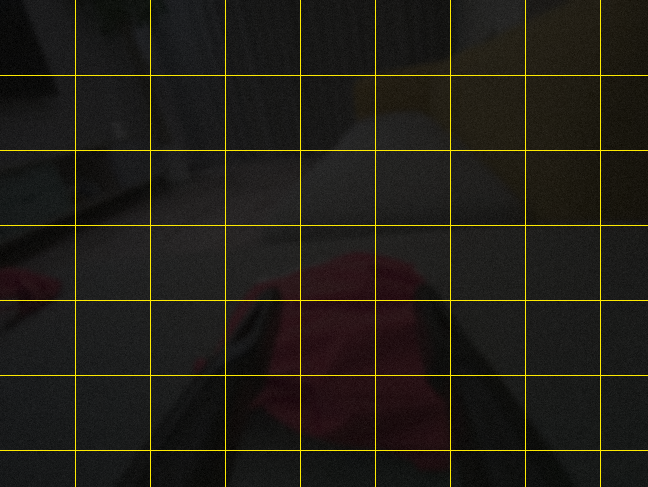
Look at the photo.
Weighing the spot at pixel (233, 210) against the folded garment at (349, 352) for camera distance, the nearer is the folded garment at (349, 352).
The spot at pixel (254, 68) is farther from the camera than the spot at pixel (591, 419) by 3.46 metres.
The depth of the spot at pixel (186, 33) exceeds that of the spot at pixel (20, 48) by 1.37 metres.
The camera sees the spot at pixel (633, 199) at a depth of 0.49 metres.
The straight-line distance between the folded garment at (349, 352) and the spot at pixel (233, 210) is 2.11 metres.
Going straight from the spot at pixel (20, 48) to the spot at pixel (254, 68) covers 1.94 metres.
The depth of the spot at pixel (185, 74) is 3.77 metres.
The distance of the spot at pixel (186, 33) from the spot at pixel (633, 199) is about 4.20 metres.
